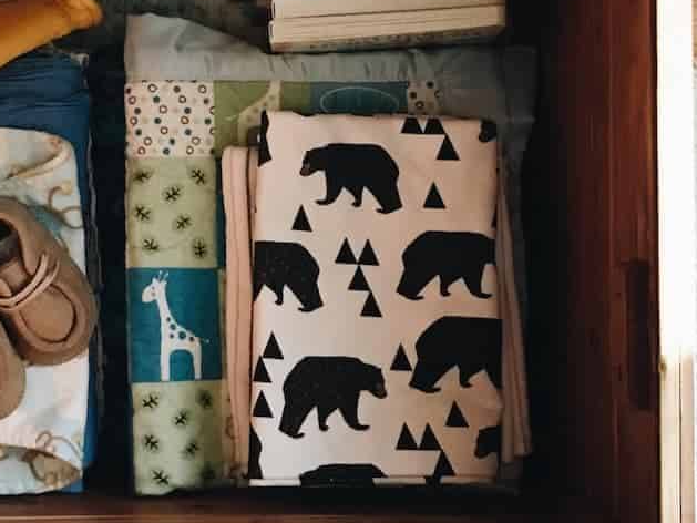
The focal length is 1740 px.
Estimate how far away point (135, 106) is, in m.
1.294
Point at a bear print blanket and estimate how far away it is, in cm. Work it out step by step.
Pixel: (375, 303)
Opposite edges: (375, 482), (378, 116)
Span in the image = √((378 − 375)² + (482 − 116)²) = 366 px
Real span ≈ 26.8 cm
Depth = focal length × real span ÷ span in the image = 1740 × 26.8 ÷ 366 = 127.4 cm
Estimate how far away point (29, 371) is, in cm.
127.4
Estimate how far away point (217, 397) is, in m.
1.296
